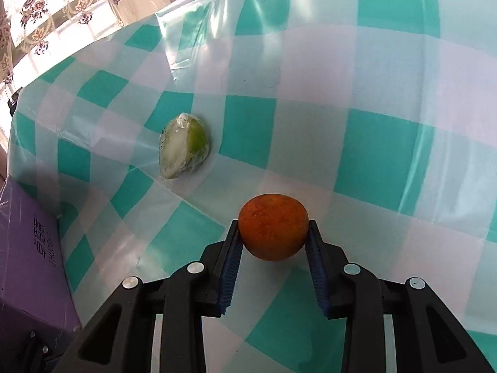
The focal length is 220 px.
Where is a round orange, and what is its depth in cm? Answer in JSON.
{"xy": [272, 222], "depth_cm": 10.2}
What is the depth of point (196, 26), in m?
0.21
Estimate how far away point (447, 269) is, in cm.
9.1
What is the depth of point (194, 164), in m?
0.19
